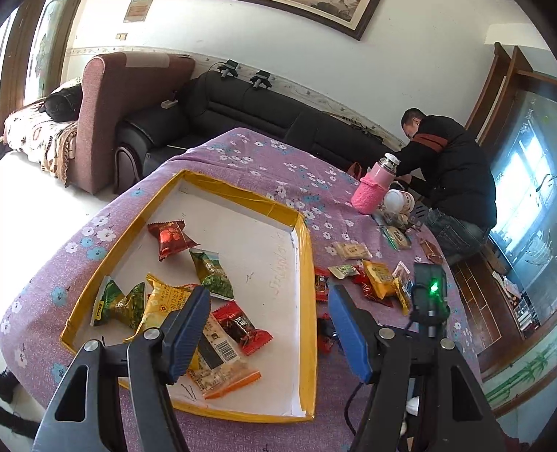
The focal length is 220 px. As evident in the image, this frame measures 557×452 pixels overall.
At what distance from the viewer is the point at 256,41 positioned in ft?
4.36

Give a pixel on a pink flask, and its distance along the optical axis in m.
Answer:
(375, 188), 0.566 m

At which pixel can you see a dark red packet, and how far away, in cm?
(171,239), 23.6 cm

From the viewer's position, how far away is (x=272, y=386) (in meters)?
0.19

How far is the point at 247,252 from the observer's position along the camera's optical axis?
32.5 centimetres

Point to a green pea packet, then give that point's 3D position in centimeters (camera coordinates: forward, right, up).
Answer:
[211,272], at (23.5, -7.3, -5.1)

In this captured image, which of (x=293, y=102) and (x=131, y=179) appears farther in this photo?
(x=293, y=102)

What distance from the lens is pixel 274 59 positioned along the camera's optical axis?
1.41m

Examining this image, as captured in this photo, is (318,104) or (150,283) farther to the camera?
(318,104)

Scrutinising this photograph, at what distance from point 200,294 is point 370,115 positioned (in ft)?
6.34

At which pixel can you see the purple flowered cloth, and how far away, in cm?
(244, 155), 58.8 cm

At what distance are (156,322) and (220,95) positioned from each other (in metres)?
1.63

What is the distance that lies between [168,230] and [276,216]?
0.20 m

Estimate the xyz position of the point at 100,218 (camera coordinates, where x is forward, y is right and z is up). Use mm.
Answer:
(240, -246, 12)

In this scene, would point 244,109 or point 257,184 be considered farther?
point 244,109

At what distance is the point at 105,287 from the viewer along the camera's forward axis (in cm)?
15.9

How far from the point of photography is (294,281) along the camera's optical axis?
320mm

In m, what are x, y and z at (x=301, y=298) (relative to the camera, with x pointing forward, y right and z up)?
(0.287, 0.031, -0.095)

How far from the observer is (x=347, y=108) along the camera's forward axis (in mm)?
1586

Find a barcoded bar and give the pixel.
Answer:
(218, 359)

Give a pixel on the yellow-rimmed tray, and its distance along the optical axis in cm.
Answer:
(309, 283), 28.2 cm

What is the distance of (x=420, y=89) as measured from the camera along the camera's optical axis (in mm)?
1336

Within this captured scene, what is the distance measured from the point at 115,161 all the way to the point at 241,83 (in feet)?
3.45
